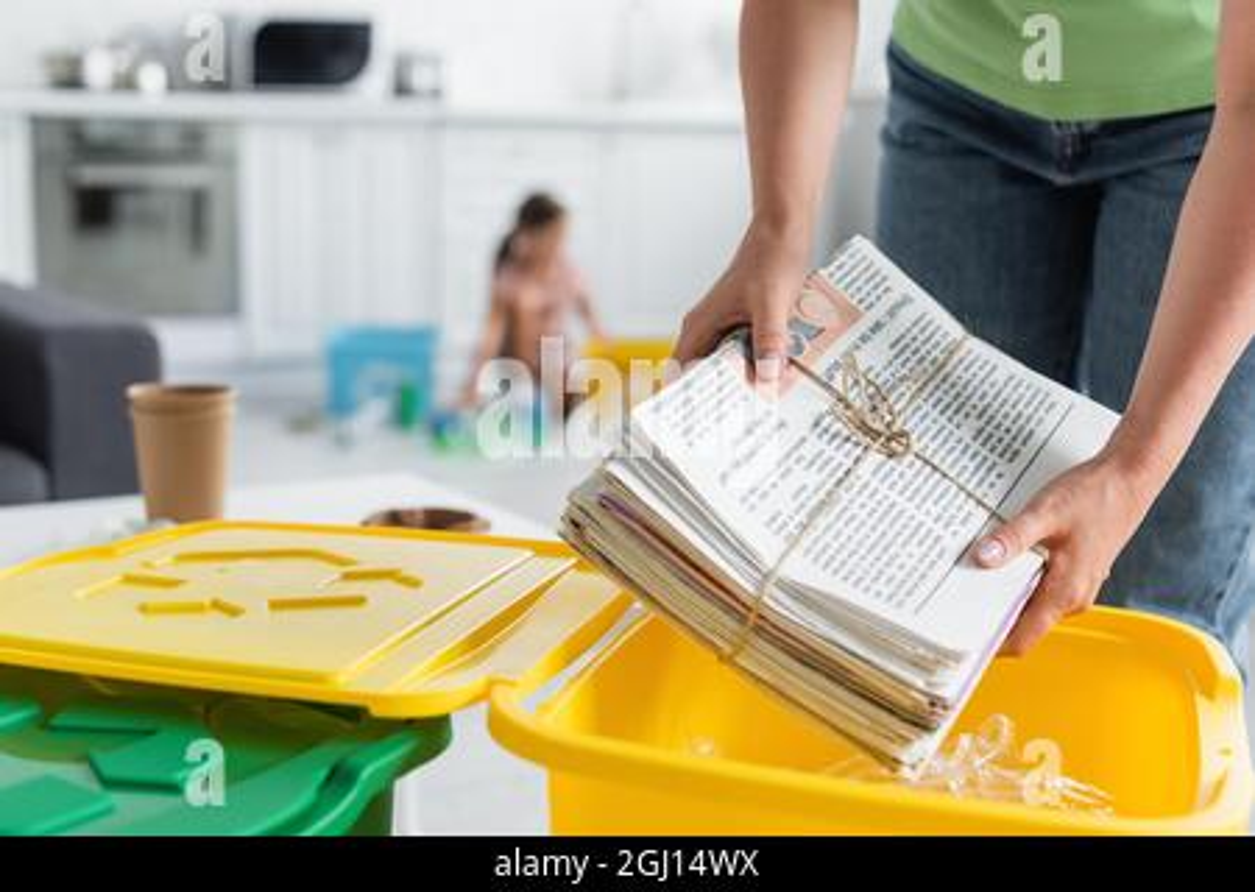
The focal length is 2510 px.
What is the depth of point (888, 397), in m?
1.437
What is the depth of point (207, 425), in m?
2.043
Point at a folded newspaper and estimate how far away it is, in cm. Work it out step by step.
Position in the image: (840, 503)
Edges: (656, 609), (1058, 386)
Apparent span = sqrt((1058 - 656)^2 + (609 - 386)^2) = 460 px
Actual span ≈ 24.5 cm
Depth = focal length * actual span / apparent span = 2510 * 24.5 / 460 = 133.7 cm
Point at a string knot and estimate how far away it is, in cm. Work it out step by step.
Position in the image: (871, 411)
Edges: (840, 366), (902, 455)
Apparent span = sqrt((902 - 840)^2 + (455 - 366)^2) = 108 px
Actual span ≈ 6.1 cm
Depth = focal length * actual span / apparent span = 2510 * 6.1 / 108 = 141.8 cm
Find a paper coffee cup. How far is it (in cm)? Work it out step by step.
Position in the image: (182, 447)
Edges: (179, 386), (185, 522)
Apparent span = sqrt((185 - 179)^2 + (522 - 386)^2) = 136 px
Actual span ≈ 11.1 cm
Depth = focal length * actual span / apparent span = 2510 * 11.1 / 136 = 204.9 cm
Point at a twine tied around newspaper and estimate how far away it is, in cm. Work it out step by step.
Position in the image: (871, 439)
Edges: (723, 659), (966, 333)
Apparent span = sqrt((966 - 723)^2 + (659 - 333)^2) = 407 px
Actual span ≈ 23.0 cm
Depth = focal length * actual span / apparent span = 2510 * 23.0 / 407 = 141.8 cm
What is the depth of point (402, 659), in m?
1.355
